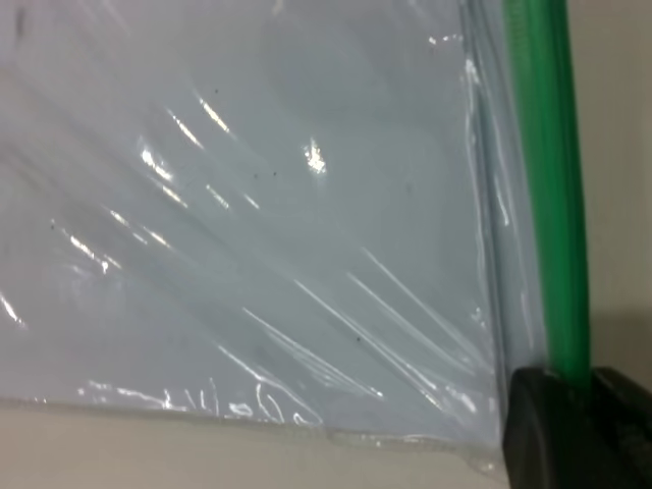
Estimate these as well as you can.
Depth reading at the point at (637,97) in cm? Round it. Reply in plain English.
About 14 cm.
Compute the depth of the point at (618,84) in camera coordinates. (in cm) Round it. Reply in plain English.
Estimated at 14 cm.
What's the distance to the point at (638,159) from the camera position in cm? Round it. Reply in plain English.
Looks like 14 cm.
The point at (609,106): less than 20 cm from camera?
Yes
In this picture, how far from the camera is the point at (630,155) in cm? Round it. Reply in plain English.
It's about 14 cm away.
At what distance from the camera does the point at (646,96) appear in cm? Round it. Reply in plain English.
Maybe 14 cm.
